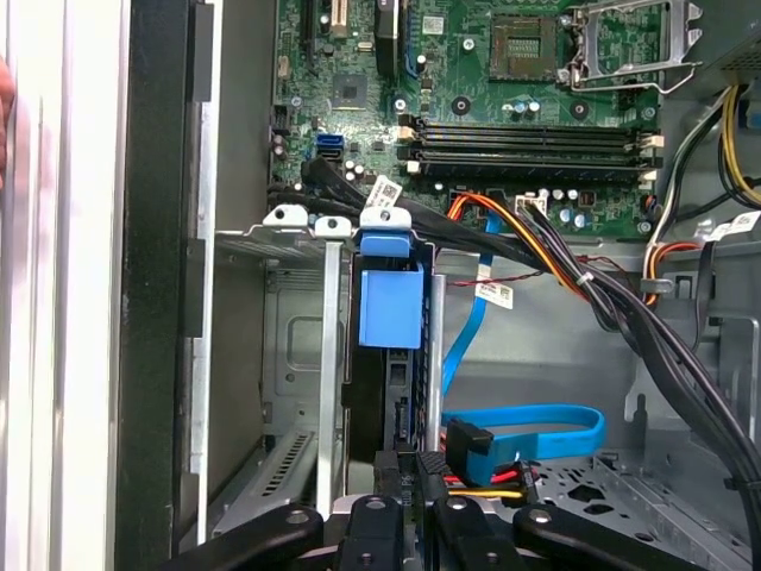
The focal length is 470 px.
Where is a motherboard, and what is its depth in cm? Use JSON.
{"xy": [445, 98], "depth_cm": 30.0}
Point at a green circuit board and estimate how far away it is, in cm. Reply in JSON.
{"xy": [458, 71], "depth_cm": 30.0}
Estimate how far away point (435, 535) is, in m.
0.109
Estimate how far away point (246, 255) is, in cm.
26.2
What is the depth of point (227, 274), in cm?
22.8
